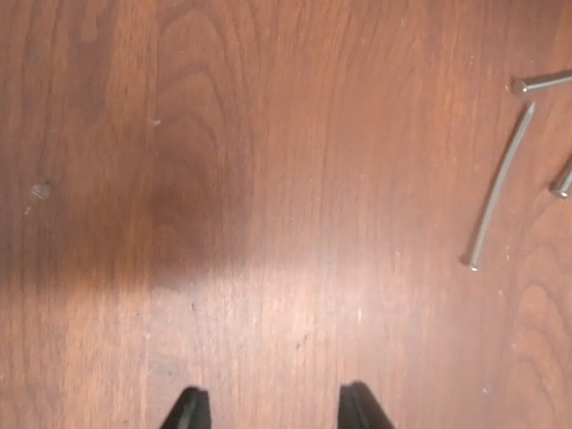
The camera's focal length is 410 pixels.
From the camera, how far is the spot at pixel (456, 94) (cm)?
approx. 16.8 centimeters
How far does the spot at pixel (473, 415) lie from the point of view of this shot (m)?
approx. 0.206 meters
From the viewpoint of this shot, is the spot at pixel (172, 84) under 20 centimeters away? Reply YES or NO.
YES
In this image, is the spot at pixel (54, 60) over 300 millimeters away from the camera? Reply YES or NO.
NO
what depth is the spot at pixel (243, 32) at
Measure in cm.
approx. 14.2 centimeters
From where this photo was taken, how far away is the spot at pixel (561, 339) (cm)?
approx. 20.9 centimeters
